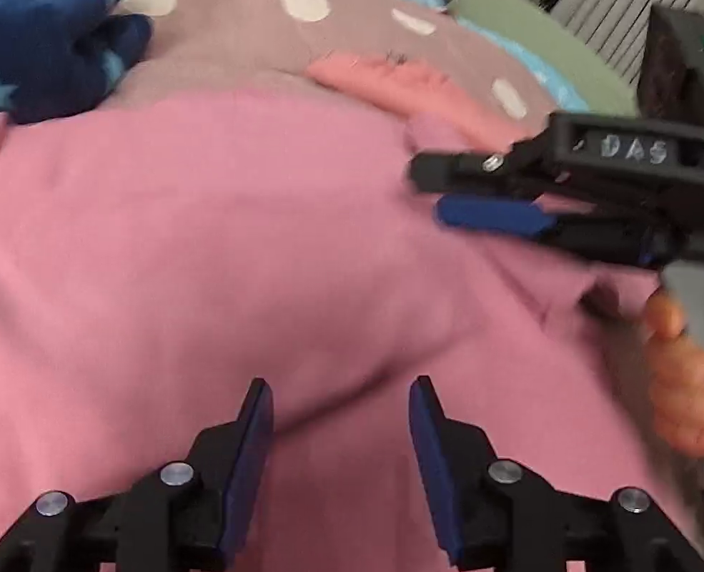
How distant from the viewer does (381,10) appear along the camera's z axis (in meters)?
0.559

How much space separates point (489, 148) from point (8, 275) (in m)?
0.324

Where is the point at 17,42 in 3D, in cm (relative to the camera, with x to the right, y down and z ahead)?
(-17.4, -12.6, 15.2)

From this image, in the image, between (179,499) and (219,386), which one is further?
(219,386)

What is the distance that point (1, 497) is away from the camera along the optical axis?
3.40 inches

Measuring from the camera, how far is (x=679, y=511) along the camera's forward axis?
0.174 m

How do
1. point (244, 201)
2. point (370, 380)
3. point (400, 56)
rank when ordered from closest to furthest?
point (370, 380) < point (244, 201) < point (400, 56)

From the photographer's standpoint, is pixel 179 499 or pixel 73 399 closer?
pixel 179 499

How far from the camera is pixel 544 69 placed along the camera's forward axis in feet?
2.449

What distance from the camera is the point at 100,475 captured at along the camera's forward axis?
105 mm

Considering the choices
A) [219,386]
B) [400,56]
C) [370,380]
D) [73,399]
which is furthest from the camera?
[400,56]

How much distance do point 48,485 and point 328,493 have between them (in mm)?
88

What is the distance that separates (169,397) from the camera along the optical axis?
129mm

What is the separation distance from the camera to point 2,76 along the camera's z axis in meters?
0.157

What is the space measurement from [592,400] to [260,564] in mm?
170

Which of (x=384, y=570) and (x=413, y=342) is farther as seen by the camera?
(x=413, y=342)

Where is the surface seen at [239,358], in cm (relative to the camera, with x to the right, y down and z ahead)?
(-3.8, 2.5, 14.6)

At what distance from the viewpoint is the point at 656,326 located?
0.151 m

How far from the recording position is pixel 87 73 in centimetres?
19.9

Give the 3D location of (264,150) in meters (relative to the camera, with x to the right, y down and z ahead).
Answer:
(-0.044, -0.069, 0.215)

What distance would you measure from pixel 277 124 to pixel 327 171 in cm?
4.8

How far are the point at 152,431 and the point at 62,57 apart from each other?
19.3 cm

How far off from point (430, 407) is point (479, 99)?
549 mm
